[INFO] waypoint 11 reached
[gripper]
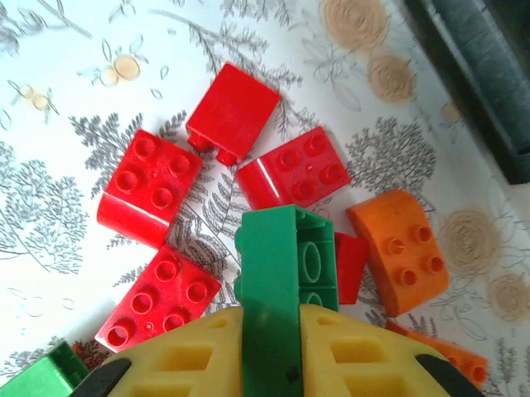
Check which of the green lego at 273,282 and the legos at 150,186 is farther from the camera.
The legos
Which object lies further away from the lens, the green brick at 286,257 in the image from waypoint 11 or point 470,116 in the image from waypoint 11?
Point 470,116 in the image from waypoint 11
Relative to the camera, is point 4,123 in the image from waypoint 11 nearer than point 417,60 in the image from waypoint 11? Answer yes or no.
Yes
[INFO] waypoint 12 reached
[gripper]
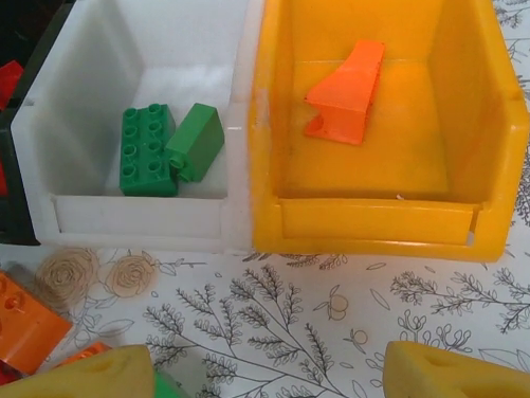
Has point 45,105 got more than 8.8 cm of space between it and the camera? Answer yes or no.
Yes
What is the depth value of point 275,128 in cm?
Approx. 20.9 cm
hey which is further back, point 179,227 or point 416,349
Point 179,227
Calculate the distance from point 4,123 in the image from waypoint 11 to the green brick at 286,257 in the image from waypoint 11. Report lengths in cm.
Approx. 15.1 cm
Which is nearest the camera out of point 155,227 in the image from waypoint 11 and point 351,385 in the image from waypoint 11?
Point 351,385 in the image from waypoint 11
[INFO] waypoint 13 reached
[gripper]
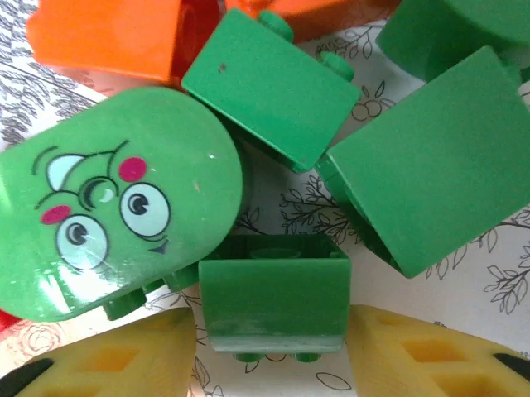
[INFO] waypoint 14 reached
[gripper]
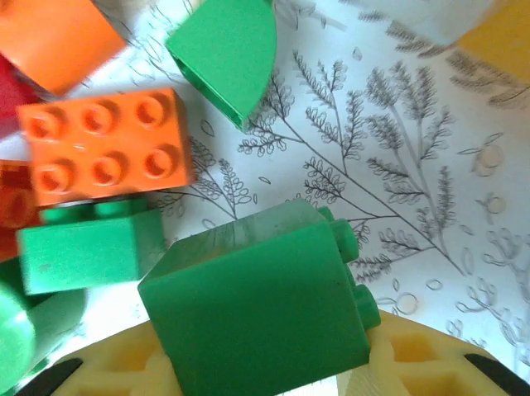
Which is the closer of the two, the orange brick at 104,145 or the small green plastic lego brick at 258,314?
The small green plastic lego brick
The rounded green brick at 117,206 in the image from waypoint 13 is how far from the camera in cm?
Approx. 6.5 cm
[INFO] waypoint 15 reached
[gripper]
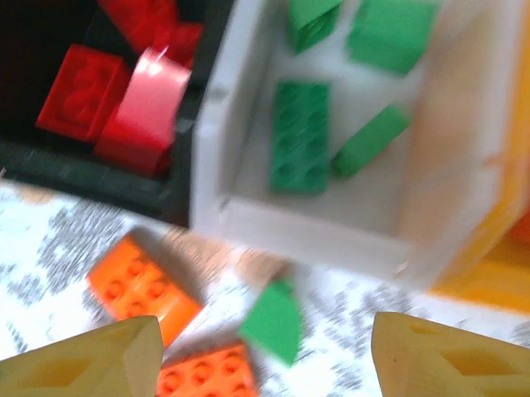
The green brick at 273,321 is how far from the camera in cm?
Approx. 17.4 cm
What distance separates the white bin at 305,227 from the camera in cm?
Approx. 16.7 cm
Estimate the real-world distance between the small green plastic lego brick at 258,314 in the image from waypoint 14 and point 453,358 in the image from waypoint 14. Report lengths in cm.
Approx. 3.8 cm
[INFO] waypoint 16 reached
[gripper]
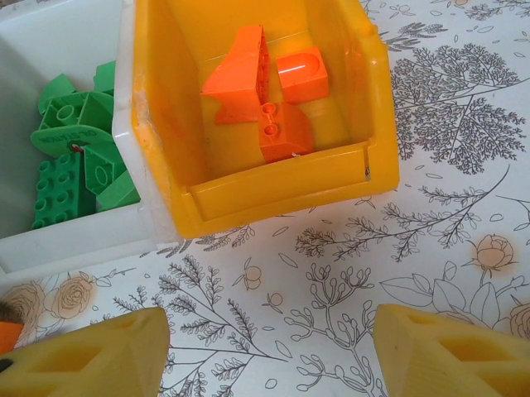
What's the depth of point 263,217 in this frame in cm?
Approx. 17.5 cm
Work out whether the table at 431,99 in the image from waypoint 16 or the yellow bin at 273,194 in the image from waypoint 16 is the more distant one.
The table
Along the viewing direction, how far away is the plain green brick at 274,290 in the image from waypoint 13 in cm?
Approx. 6.8 cm
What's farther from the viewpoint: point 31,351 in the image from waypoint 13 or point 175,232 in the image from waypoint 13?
Point 31,351 in the image from waypoint 13
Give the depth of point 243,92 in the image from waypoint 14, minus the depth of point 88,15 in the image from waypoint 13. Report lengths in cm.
2.7 cm
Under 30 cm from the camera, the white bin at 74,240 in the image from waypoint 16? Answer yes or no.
Yes
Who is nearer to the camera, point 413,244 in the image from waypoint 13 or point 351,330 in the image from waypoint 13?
Point 413,244 in the image from waypoint 13
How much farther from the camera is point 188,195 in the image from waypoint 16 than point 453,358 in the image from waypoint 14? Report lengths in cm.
10.3 cm
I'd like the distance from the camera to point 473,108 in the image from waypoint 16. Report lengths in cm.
Approx. 20.6 cm
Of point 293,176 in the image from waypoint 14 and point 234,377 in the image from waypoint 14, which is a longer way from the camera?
Point 293,176 in the image from waypoint 14
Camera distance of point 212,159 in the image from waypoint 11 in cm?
Approx. 16.5 cm
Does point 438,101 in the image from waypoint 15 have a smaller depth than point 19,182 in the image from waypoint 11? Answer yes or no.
No
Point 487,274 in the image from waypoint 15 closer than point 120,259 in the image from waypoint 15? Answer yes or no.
Yes
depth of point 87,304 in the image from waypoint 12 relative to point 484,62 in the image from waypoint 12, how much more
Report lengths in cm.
Approx. 3.4 cm
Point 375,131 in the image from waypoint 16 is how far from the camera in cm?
Approx. 15.3 cm
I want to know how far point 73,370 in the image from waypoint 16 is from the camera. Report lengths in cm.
Approx. 7.1 cm
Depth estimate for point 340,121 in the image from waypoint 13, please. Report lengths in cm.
Approx. 6.4 cm
